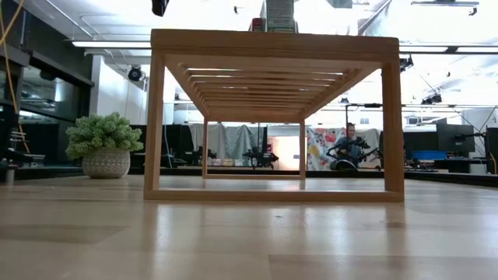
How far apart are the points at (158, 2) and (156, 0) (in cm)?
0.5
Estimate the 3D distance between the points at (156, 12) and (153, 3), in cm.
1.7
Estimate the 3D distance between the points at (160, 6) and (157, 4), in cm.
0.6
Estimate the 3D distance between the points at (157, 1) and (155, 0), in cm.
0.4
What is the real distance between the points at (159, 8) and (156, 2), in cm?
1.0
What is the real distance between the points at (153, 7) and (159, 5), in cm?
1.3
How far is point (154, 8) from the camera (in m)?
0.44
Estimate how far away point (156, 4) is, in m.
0.43
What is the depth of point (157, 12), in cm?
44.9
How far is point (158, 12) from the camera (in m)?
0.45
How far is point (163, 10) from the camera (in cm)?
44.4
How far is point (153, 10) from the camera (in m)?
0.45
